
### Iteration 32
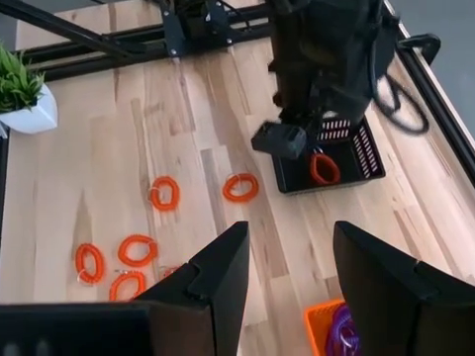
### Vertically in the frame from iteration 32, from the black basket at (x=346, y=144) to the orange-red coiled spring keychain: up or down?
Down


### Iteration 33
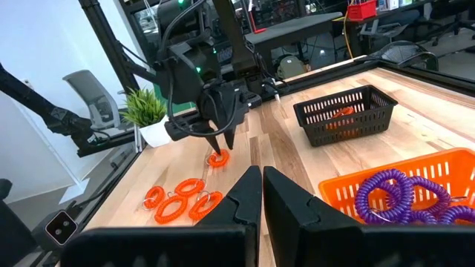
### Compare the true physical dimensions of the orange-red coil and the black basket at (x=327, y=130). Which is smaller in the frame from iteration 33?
The orange-red coil

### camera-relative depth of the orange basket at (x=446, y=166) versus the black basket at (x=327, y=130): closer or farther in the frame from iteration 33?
Closer

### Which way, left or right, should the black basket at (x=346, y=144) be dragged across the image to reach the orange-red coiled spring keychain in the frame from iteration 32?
Left

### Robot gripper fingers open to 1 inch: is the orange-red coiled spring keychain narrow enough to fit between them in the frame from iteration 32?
No

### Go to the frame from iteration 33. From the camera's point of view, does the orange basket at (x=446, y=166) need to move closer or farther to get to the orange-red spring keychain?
Farther

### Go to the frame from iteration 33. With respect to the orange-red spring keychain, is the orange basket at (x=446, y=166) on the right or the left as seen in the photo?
Right

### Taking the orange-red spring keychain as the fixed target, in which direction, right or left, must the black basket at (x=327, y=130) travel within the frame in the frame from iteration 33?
Left

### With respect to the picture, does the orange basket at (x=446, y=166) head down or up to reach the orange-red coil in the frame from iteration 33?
Down

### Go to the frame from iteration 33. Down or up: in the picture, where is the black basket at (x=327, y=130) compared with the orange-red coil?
Up

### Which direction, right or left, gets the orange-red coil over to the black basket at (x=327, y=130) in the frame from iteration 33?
Right

